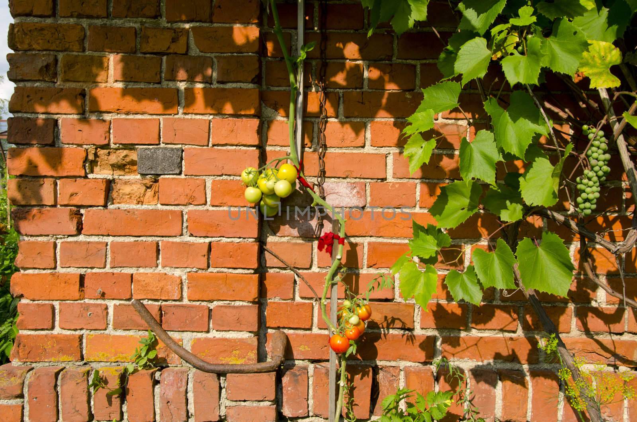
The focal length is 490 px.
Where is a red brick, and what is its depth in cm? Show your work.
Location: (133, 222)
Edge pixels: (84, 222), (180, 223)
Size in pixels = √((180 − 84)² + (223 − 222)²) = 96 px
Real size ≈ 25.8 cm
Distance from the camera = focal length × real size / size in pixels = 490 × 25.8 / 96 = 131.7 cm
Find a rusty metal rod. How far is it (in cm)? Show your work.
Location: (215, 366)
Edge pixels: (130, 303), (280, 365)
Size in pixels = √((280 − 130)² + (365 − 303)²) = 162 px
Real size ≈ 43.1 cm
Distance from the camera = focal length × real size / size in pixels = 490 × 43.1 / 162 = 130.4 cm
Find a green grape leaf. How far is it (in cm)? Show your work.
Location: (516, 122)
Edge pixels: (511, 94), (522, 157)
Size in pixels = √((522 − 511)² + (157 − 94)²) = 64 px
Real size ≈ 14.8 cm
Distance from the camera = focal length × real size / size in pixels = 490 × 14.8 / 64 = 113.3 cm
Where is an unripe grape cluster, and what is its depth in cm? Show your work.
Location: (594, 171)
Edge pixels: (586, 215), (598, 131)
Size in pixels = √((598 − 586)² + (215 − 131)²) = 85 px
Real size ≈ 20.8 cm
Distance from the camera = focal length × real size / size in pixels = 490 × 20.8 / 85 = 119.9 cm
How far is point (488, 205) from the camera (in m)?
1.27
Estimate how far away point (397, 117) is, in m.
1.36
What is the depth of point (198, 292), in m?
1.33
